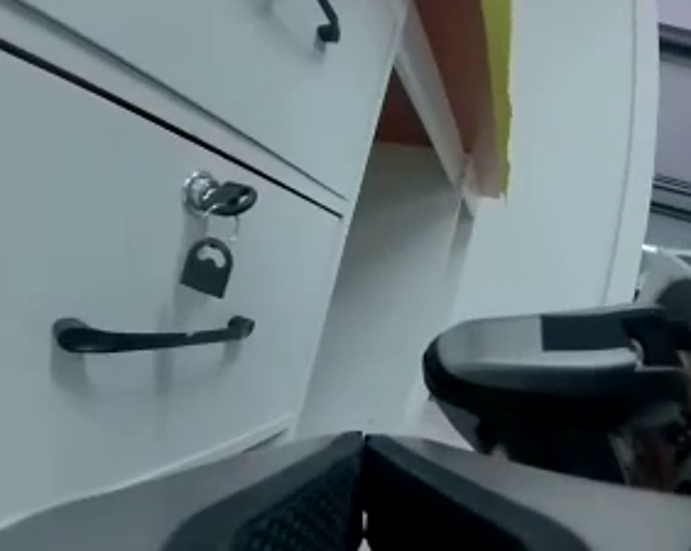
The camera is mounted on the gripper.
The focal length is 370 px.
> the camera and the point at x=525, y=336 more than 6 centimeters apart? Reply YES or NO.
YES
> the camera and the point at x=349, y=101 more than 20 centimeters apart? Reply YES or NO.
YES
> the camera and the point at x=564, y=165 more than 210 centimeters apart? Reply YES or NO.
NO
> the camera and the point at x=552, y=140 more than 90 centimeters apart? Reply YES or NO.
YES
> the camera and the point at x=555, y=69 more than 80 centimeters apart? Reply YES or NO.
YES
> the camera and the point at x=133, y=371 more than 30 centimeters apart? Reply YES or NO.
NO
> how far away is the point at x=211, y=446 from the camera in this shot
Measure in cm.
22.5 centimeters
